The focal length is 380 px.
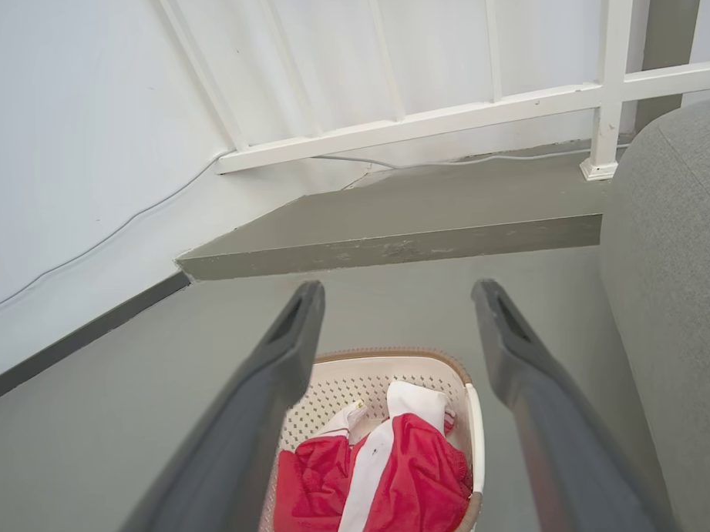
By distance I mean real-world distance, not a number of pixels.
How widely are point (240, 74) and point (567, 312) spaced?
84.4cm

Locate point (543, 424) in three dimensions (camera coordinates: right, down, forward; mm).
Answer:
(34, 29, 65)

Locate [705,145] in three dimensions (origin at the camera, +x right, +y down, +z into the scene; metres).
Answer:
(0.313, -0.107, 0.302)

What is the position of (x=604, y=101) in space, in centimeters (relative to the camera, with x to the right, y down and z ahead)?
(45.5, -30.1, 64.1)

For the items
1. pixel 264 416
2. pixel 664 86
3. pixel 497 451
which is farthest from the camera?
pixel 664 86

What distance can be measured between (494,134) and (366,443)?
31.89 inches

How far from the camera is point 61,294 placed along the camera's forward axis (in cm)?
89.8

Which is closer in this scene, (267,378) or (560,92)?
(267,378)

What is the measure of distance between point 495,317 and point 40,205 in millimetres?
994

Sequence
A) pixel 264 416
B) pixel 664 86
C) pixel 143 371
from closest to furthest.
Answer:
pixel 264 416 < pixel 664 86 < pixel 143 371

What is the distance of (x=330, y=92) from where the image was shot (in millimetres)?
978

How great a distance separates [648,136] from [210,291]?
3.019ft

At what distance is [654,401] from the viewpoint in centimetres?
32.7

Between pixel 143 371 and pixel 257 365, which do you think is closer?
pixel 257 365

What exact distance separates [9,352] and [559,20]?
1.435 m

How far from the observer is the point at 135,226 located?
0.909m

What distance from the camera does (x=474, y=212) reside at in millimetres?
761

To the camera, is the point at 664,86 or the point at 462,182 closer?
the point at 664,86

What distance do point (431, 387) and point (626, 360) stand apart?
11.08 inches

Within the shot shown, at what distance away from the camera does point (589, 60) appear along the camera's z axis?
31.17 inches

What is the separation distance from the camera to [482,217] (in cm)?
74.1

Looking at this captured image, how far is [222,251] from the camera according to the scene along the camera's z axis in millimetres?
954

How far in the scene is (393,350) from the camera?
0.472m
